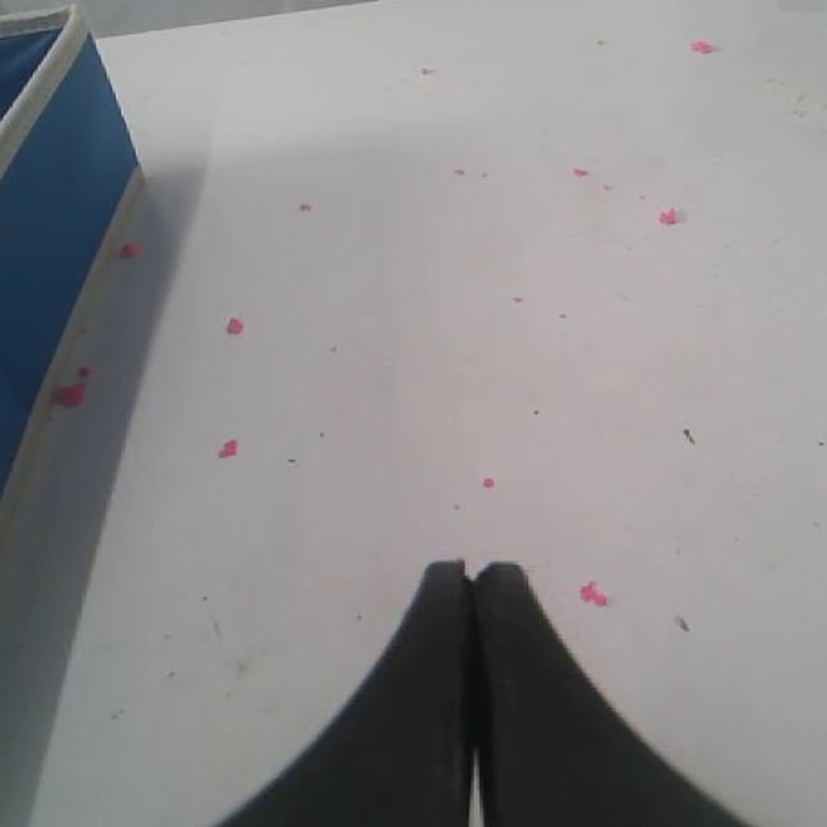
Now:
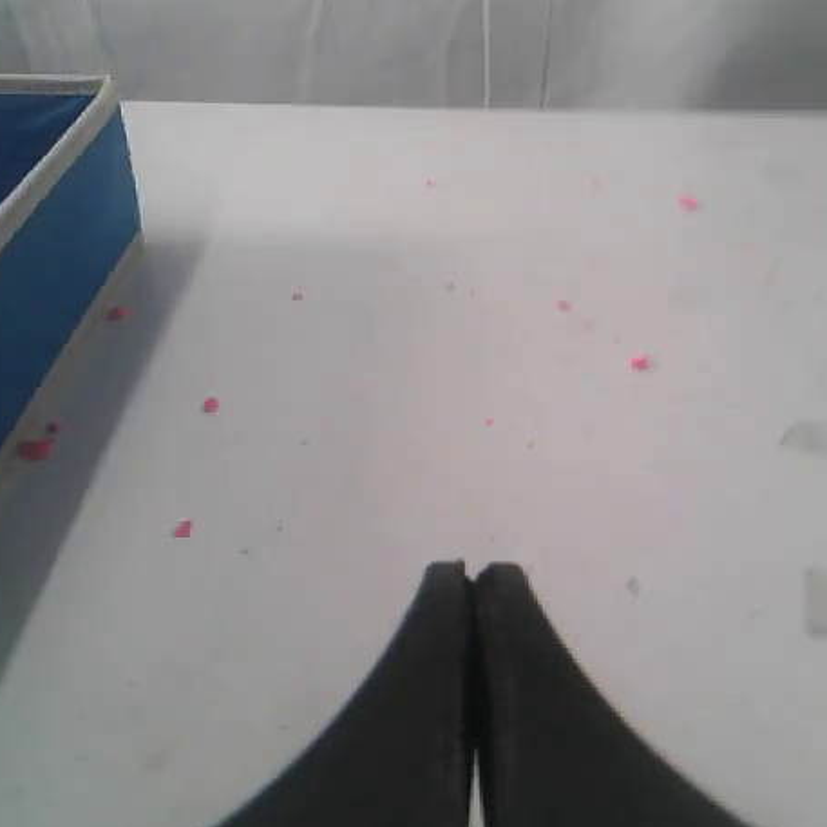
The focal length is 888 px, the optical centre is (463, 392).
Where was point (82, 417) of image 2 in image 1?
[111, 357]
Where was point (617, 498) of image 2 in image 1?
[660, 356]
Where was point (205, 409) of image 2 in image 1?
[230, 332]
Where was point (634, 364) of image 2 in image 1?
[661, 220]
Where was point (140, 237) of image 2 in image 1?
[139, 171]
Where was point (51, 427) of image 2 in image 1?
[83, 372]
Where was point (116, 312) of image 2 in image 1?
[128, 249]
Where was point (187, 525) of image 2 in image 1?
[232, 444]
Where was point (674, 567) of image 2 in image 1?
[727, 415]
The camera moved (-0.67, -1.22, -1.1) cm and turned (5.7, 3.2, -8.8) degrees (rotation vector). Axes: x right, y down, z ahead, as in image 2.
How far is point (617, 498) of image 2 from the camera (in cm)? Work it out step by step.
Match in image 1: (660, 356)
Lens distortion: small
Without the rotation = (660, 356) rotated by (-5.7, -3.2, 8.8) degrees = (606, 471)
Shift in y = 471 - 498 = -27 px
Pixels from centre = 471 - 392 = 79 px
Depth = (focal length * move down - pixels from centre * move ahead) / shift = (888 * (-1.22) - 79 * (-1.1)) / (-27) = (-1083.36 - (-86.9)) / (-27) = -996.46 / (-27) = 36.9 cm
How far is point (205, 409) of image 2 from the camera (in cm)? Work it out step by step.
Match in image 1: (230, 332)
Lens distortion: small
Without the rotation = (230, 332) rotated by (-5.7, -3.2, 8.8) degrees = (183, 381)
Shift in y = 381 - 409 = -28 px
Pixels from centre = 381 - 392 = -11 px
Depth = (focal length * move down - pixels from centre * move ahead) / shift = (888 * (-1.22) - (-11) * (-1.1)) / (-28) = (-1083.36 - 12.1) / (-28) = -1095.46 / (-28) = 39.1 cm
